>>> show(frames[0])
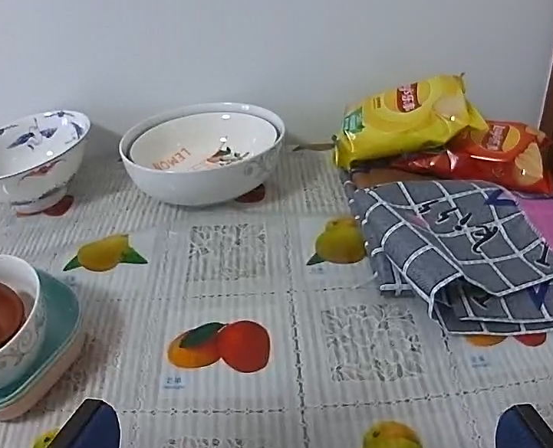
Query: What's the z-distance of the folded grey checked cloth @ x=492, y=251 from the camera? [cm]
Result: 41.7 centimeters
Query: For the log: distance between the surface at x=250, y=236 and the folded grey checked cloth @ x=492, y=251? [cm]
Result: 23.8 centimeters
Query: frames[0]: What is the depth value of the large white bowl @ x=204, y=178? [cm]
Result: 47.6 centimeters
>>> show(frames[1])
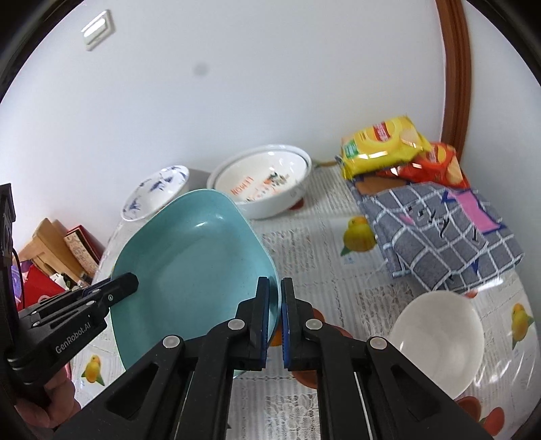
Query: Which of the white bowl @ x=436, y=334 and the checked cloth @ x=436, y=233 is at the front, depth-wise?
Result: the white bowl
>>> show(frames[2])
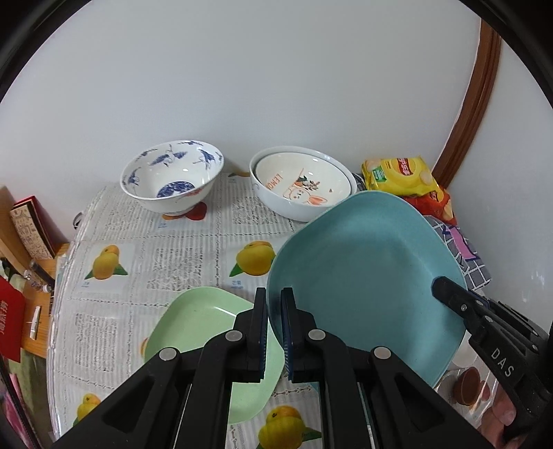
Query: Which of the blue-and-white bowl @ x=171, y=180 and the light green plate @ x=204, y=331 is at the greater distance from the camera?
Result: the blue-and-white bowl
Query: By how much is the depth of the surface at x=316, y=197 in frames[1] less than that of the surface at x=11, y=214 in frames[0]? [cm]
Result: 16.5 centimeters
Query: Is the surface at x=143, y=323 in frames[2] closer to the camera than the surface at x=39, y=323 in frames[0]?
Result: yes
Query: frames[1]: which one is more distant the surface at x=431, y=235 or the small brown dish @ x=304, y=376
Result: the surface at x=431, y=235
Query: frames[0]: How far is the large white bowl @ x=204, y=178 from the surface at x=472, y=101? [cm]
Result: 43.1 centimeters
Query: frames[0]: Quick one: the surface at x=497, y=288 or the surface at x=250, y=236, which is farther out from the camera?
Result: the surface at x=250, y=236
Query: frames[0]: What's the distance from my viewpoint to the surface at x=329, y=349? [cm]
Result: 36.4 centimeters
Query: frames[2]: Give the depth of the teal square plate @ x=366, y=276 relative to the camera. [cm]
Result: 14.7 centimeters
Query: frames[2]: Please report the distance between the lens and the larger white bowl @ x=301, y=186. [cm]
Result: 41.7 centimeters
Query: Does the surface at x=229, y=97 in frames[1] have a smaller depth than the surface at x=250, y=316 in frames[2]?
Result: no
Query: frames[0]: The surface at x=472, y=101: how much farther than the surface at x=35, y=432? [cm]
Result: 35.2 centimeters
